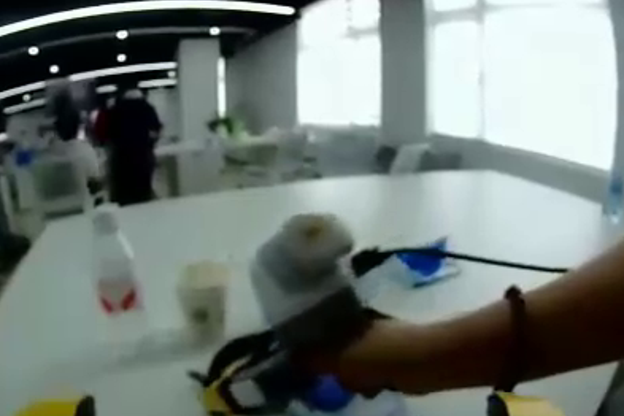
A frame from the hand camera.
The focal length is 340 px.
1. Would tapping the cup from the right move it closer to the middle of the image?
no
2. If I poke the cup on its right side, will it slide toward the centre of the photo?
no
